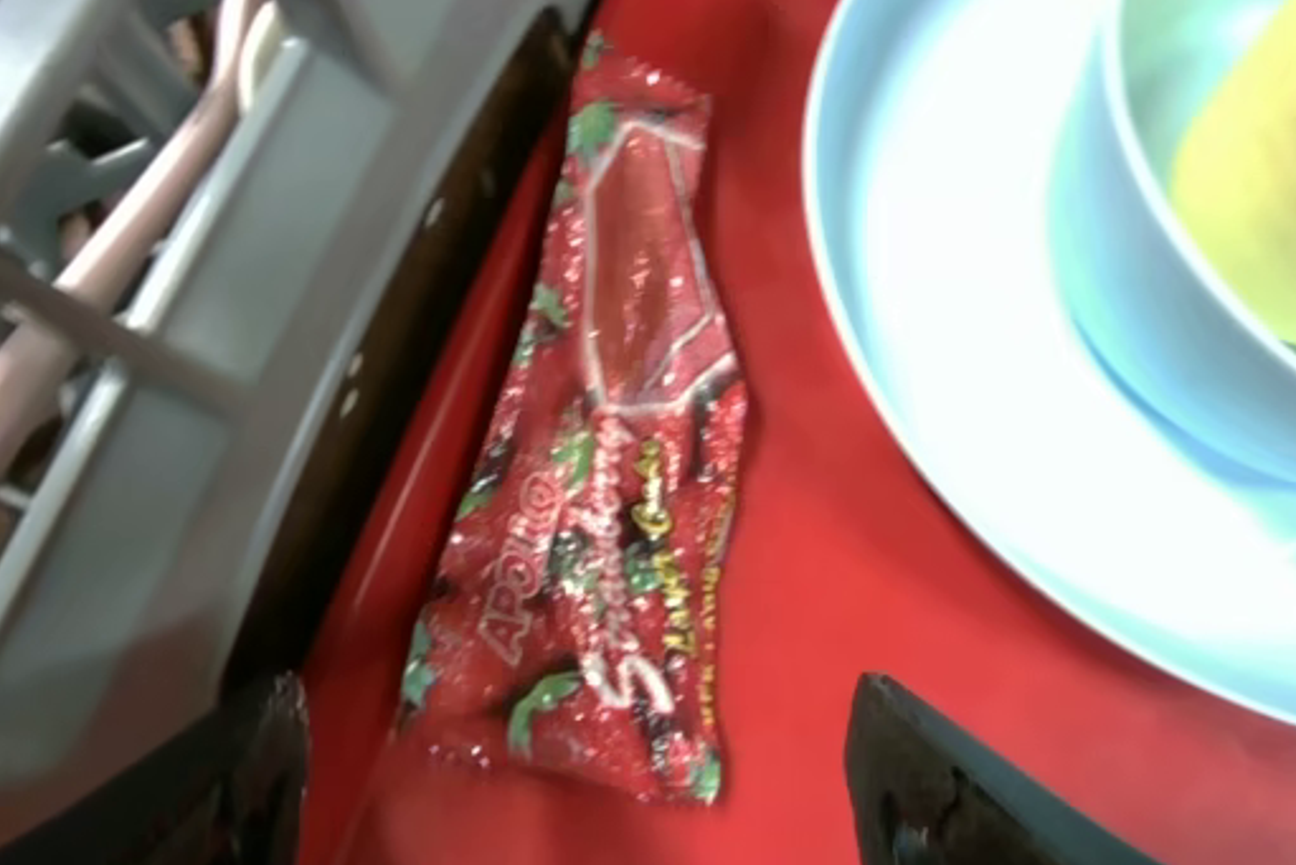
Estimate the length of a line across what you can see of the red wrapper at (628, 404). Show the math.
Physical size ~ 13.3 cm
Edges: (553, 769), (693, 93)
Size in the image = sqrt((693 - 553)**2 + (769 - 93)**2) = 690 px
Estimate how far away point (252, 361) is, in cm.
11.6
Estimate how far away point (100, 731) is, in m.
0.108
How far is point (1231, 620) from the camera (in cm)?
13.6
